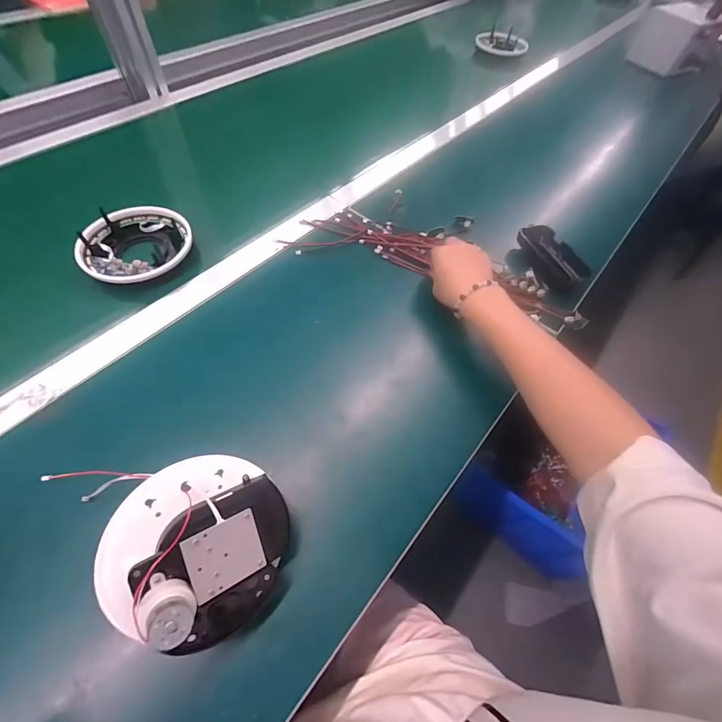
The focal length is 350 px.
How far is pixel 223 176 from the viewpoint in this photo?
1.024 metres

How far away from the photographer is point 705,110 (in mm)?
900

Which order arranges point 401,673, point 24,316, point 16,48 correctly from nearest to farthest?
point 401,673
point 24,316
point 16,48

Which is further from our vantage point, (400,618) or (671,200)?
(671,200)

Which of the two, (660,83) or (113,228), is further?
(660,83)

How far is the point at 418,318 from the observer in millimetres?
467

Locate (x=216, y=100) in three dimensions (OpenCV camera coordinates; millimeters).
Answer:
(-377, -677, 919)

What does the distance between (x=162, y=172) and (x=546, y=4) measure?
1.479 m

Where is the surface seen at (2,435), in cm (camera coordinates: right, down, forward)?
(-33.3, 7.0, 32.8)

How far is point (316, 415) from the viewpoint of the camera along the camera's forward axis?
46.8cm

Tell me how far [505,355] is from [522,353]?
0.018 meters

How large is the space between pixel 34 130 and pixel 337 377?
2.447 ft

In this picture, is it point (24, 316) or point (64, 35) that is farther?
point (64, 35)

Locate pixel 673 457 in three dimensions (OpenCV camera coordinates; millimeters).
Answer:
(209, 65, 237)

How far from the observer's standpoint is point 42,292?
758 mm

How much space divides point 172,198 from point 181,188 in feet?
0.120

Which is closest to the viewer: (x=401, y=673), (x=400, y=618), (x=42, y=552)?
(x=42, y=552)

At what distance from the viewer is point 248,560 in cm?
25.0

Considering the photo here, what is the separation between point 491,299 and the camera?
0.367 m

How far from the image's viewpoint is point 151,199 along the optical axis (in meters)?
0.818

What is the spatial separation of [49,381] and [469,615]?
103.5 cm

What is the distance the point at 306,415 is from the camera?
1.525 ft

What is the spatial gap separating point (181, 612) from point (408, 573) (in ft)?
3.133
